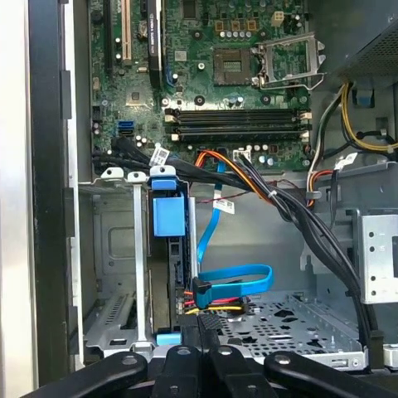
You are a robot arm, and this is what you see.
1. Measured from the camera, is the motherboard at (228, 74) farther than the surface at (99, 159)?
yes
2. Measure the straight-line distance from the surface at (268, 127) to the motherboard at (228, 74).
around 7.4 centimeters
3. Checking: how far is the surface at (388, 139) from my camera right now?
around 39.6 centimeters
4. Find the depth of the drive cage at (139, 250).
around 22.2 centimeters
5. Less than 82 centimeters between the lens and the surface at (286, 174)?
yes
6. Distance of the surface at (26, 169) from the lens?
around 36.5 centimeters
